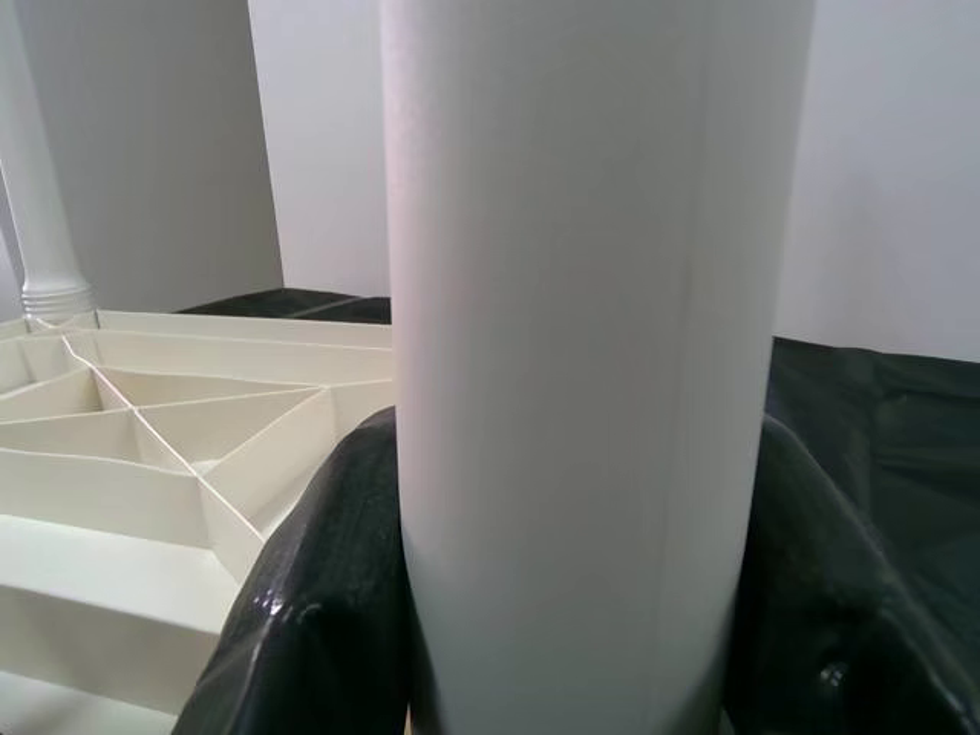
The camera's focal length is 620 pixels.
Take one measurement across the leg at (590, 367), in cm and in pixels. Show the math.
True size ≈ 3.5 cm
Edge pixels: (397, 367), (767, 367)
Size in pixels = 767 - 397 = 370 px
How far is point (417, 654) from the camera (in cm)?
6.3
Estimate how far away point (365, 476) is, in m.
0.065
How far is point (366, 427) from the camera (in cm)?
7.4
